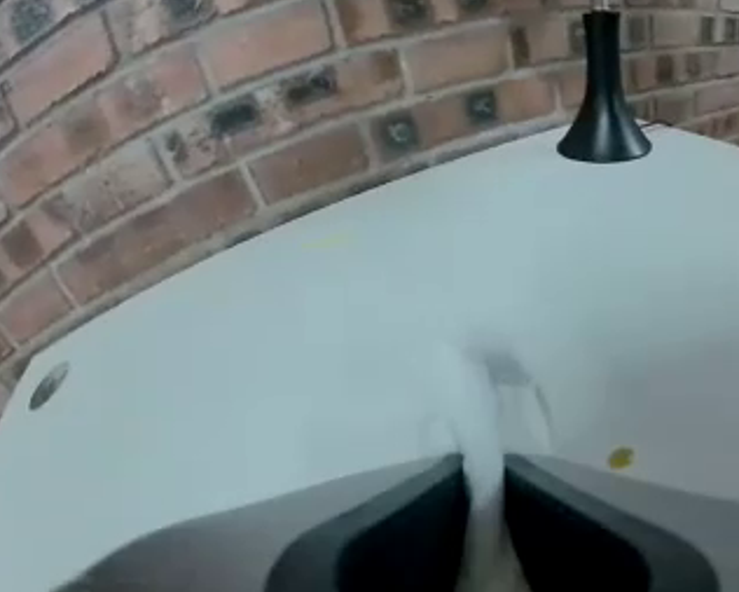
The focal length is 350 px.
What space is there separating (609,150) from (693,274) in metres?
0.181

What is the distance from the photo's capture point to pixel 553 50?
0.318 meters

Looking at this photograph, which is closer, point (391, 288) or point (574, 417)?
point (574, 417)

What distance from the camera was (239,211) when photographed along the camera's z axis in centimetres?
36.4

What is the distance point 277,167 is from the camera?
34.8cm

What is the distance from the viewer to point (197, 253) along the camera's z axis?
0.377 metres

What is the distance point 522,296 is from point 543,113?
316 millimetres

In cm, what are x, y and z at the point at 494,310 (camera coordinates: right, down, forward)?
(6.4, 0.8, 17.6)

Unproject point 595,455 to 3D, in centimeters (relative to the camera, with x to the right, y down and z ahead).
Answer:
(7.6, 5.9, 10.2)

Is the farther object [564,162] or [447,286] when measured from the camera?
[564,162]

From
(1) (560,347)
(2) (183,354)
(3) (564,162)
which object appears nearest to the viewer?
(1) (560,347)

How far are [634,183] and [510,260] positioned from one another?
0.465ft

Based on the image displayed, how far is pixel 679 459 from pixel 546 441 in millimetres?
50

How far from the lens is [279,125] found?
1.071 ft

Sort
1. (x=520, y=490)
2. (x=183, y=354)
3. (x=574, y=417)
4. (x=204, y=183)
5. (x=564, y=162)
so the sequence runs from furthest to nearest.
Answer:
(x=204, y=183) > (x=564, y=162) > (x=183, y=354) > (x=574, y=417) > (x=520, y=490)

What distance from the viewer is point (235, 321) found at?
26.0 cm

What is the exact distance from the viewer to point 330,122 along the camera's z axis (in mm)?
333

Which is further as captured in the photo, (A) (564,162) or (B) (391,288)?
(A) (564,162)

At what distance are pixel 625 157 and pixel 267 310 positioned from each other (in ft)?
1.085

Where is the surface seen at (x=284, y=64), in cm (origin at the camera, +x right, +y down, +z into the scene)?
(-8.8, -20.8, 29.7)

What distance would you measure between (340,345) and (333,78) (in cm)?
25.7

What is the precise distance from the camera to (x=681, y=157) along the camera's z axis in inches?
9.00

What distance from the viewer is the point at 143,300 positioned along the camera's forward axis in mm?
358
